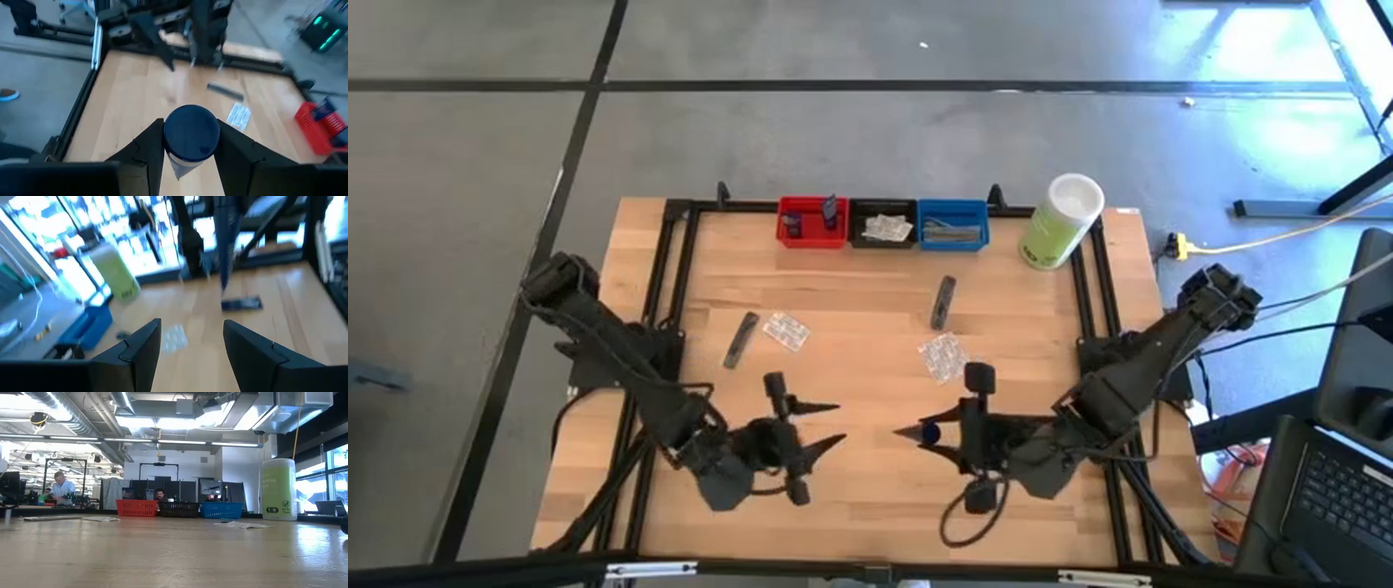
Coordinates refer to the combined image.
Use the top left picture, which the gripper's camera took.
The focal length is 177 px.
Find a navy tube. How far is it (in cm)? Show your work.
Location: (191, 132)
Opposite edges: (171, 112), (204, 160)
Apparent span = √((204 - 171)² + (160 - 112)²) = 58 px
Actual span ≈ 2.8 cm
Depth = focal length · actual span / apparent span = 177 · 2.8 / 58 = 8.5 cm
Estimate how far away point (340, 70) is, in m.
2.680
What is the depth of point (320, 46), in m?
2.892
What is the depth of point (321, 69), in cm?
259.4
